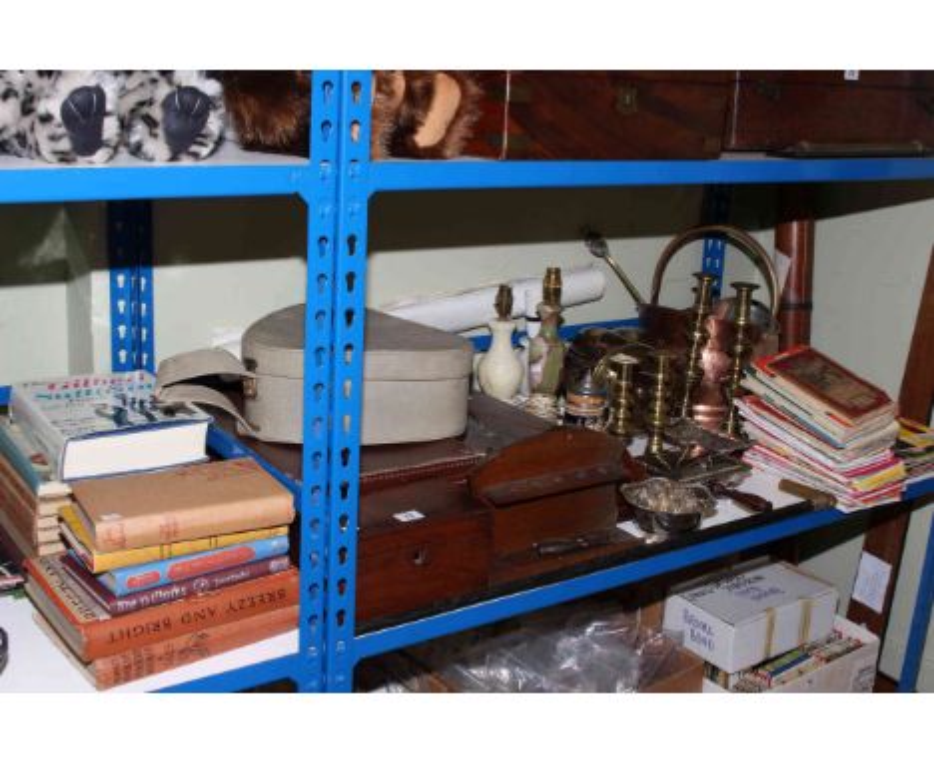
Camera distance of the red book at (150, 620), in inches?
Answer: Around 72.0 in.
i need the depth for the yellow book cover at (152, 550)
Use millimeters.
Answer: 1830 mm, roughly.
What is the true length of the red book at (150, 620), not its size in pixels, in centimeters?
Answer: It measures roughly 26.7 cm.
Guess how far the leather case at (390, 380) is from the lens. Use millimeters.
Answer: It's 2042 mm away.
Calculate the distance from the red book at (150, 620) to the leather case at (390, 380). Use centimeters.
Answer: I'd say 40.2 cm.
